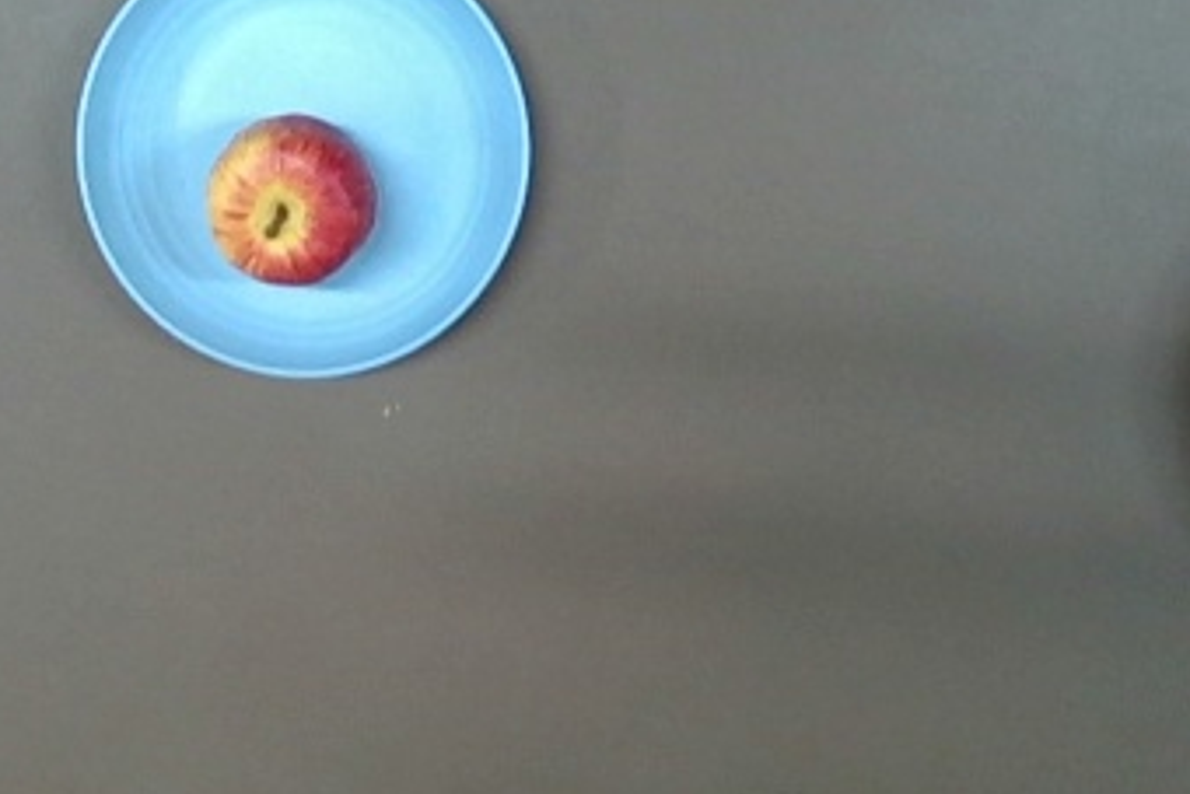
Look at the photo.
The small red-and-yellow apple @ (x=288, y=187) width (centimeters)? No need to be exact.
7
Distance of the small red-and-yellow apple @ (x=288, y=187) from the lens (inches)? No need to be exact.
22
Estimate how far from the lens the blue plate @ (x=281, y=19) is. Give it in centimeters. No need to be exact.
60
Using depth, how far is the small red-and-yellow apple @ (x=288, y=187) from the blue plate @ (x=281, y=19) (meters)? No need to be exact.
0.09
